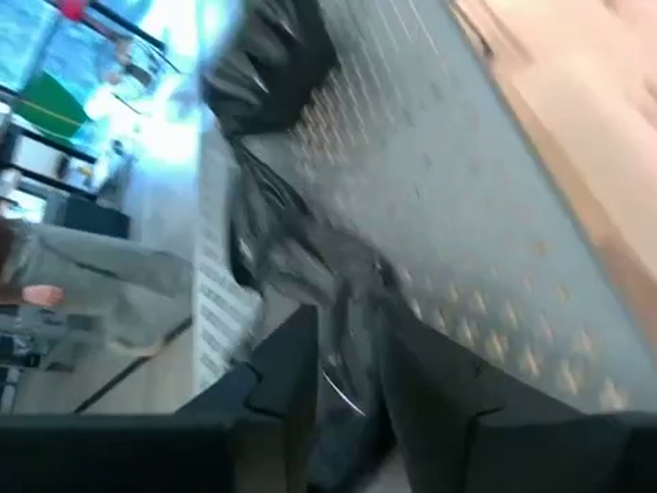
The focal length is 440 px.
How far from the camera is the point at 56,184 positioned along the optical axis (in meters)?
3.388

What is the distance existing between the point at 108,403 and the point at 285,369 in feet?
9.578

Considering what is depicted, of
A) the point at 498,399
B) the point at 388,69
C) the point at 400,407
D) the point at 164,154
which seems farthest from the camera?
the point at 164,154

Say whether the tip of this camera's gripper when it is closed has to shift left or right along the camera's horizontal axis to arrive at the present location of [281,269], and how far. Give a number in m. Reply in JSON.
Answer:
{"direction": "left", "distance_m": 0.027}

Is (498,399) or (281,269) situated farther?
(281,269)

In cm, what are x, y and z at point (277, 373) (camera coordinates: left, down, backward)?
(0.8, 2.0, -7.0)

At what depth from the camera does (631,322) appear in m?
0.116

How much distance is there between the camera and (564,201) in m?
0.140

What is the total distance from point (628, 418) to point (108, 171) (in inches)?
155.72

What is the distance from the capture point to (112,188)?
354.3 cm

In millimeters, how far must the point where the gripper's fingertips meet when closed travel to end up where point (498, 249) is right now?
66

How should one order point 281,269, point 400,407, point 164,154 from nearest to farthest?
point 400,407
point 281,269
point 164,154

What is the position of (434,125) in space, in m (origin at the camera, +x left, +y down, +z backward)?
(-0.044, -0.050, -0.187)

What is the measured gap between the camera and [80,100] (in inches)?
151.37

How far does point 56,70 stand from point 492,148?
452.5 centimetres

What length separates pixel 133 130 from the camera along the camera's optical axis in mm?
3736

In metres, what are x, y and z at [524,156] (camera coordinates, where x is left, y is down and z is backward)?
(-0.066, -0.030, -0.152)

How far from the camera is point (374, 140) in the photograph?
211 millimetres

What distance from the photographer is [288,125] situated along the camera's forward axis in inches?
10.23

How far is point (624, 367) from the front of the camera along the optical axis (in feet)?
0.374

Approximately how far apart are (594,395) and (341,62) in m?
0.207

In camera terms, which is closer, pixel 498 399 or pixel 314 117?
pixel 498 399

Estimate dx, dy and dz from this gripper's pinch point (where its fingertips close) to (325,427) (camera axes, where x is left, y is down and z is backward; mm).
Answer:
(7, 42, -41)

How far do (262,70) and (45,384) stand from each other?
4074mm

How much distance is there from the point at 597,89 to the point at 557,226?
0.201 m

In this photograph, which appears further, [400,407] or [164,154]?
[164,154]

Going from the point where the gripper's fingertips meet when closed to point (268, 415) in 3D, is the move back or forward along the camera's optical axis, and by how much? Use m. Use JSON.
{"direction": "back", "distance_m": 0.053}
